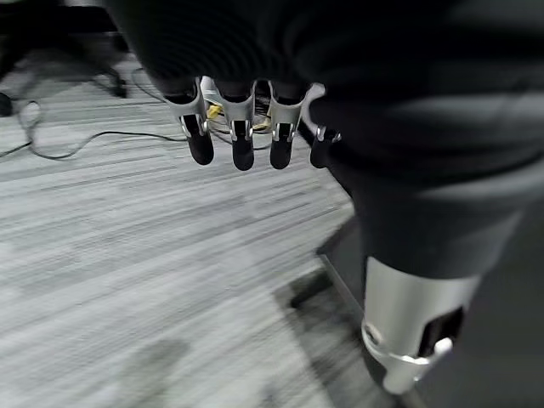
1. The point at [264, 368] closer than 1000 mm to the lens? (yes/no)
Yes
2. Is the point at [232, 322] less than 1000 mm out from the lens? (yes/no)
Yes
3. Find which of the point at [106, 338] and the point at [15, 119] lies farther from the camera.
The point at [15, 119]
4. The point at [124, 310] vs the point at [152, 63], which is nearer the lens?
The point at [152, 63]
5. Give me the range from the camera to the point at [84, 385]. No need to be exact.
451 mm
